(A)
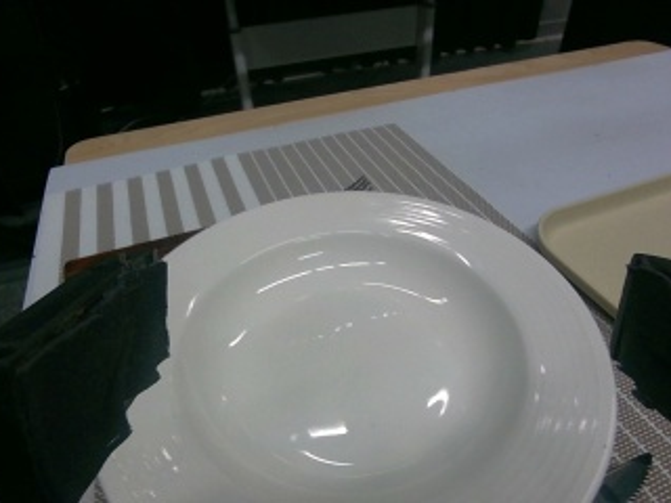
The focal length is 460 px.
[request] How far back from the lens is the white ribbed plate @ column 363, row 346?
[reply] 8.9 inches.
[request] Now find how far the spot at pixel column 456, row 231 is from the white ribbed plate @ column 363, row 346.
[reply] 3.3 inches.
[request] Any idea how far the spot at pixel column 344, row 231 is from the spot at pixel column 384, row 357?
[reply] 3.1 inches.
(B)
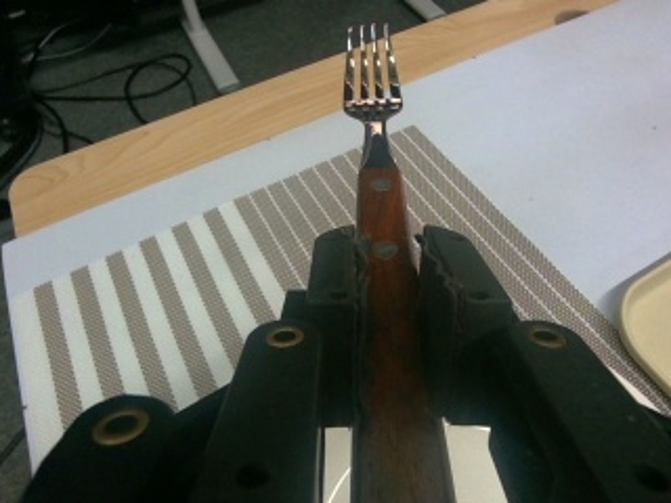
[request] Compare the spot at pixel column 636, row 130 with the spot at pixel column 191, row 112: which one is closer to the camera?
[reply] The spot at pixel column 636, row 130.
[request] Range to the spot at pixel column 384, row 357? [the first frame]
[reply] 8.7 inches.
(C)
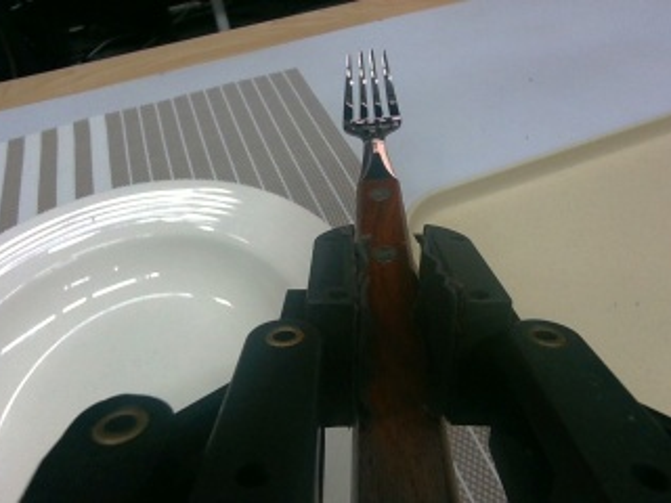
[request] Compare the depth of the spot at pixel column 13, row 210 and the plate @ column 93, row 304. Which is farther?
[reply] The spot at pixel column 13, row 210.
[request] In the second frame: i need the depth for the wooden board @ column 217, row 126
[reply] 15.5 inches.
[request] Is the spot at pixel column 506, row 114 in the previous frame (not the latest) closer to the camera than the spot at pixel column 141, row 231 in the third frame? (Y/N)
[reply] N.
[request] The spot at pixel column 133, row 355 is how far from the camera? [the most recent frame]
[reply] 8.0 inches.
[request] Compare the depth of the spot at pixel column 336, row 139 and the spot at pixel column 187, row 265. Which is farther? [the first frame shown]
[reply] The spot at pixel column 336, row 139.
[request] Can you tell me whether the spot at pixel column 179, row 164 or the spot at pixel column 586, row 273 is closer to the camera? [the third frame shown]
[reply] The spot at pixel column 586, row 273.
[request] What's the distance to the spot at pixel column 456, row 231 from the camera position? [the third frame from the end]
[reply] 9.9 inches.
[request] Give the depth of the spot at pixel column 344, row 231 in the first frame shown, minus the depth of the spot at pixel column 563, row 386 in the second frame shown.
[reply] 8.0 inches.
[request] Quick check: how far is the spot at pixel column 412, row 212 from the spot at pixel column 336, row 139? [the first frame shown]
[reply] 6.7 inches.
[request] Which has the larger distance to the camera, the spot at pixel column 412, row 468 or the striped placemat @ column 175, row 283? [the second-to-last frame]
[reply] The striped placemat @ column 175, row 283.
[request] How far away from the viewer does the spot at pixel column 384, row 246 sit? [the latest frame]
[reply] 4.9 inches.
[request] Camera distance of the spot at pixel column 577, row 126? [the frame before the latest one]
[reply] 13.5 inches.
